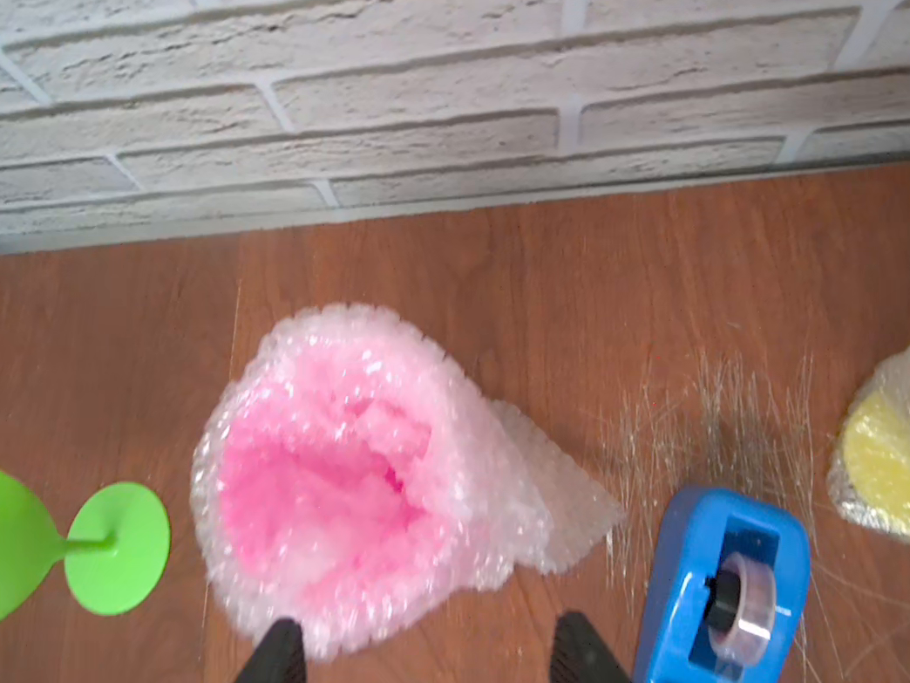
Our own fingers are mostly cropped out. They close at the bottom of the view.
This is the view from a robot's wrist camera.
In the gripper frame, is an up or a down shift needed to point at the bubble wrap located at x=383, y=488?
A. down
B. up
A. down
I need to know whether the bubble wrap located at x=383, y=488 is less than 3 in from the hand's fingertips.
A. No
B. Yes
A. No
